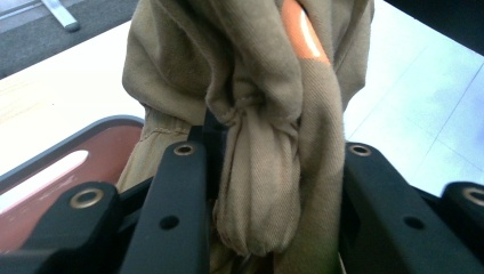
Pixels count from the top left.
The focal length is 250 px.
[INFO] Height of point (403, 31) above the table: 0 centimetres
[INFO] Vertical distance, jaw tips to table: 20 centimetres
